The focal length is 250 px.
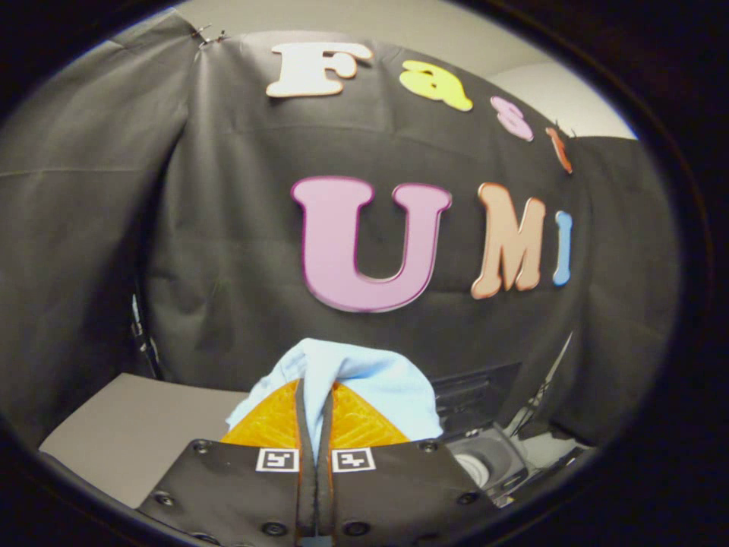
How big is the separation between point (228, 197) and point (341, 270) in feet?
0.91

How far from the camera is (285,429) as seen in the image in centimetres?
7.4

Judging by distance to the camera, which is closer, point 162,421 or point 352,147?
point 162,421

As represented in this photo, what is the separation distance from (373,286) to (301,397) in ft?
1.32

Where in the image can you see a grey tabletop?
(134, 433)

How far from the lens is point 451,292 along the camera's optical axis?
533mm

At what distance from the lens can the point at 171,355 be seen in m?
0.38

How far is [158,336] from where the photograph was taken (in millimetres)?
360

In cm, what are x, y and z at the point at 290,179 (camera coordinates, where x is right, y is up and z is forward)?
(-13.4, 20.8, 43.0)

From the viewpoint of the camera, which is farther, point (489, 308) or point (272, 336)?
point (489, 308)

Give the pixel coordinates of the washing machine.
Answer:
(489, 460)

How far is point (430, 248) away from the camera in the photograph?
0.50 m

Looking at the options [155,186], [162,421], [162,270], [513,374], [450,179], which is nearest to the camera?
[162,421]

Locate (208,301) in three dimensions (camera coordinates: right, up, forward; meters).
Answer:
(-0.304, -0.063, 0.417)

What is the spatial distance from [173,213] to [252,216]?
15.9 cm

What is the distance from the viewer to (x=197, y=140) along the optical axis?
34.6 centimetres

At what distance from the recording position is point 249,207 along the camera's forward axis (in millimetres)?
424

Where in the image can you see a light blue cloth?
(377,380)

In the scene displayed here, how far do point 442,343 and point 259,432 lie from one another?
55.7 centimetres

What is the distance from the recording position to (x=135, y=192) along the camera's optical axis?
0.25 metres
